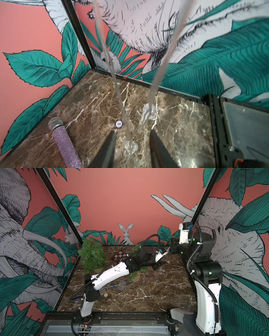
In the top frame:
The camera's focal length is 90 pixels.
Q: Estimate the left/right move needed to align the gripper with the purple microphone at (65, 143).
A: 24.2 cm to the left
Q: Which side would I find the poker chip at (118, 123) on relative to my fingers, left or right?
A: left
Q: how far forward along the gripper's axis is the purple microphone at (65, 143) relative to the finger tips
A: about 14.7 cm
Q: From the tips of the fingers, how far forward along the approach axis is the poker chip at (118, 123)?
A: about 22.6 cm
